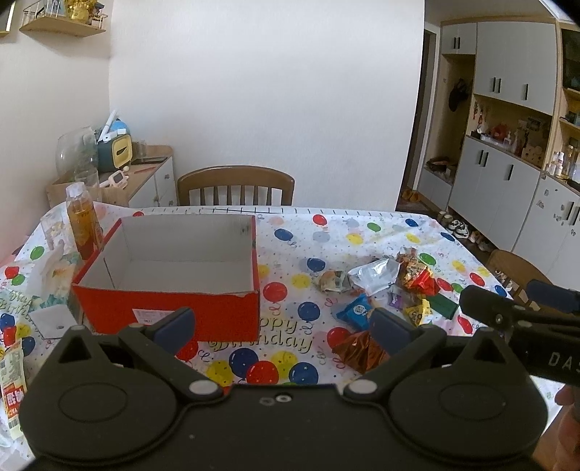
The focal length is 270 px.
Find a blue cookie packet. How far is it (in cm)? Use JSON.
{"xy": [355, 314], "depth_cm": 40.6}
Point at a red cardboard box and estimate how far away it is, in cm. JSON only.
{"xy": [156, 265], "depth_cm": 51.2}
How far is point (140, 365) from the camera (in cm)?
7.0
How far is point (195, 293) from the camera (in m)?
0.315
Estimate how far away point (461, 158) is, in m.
2.170
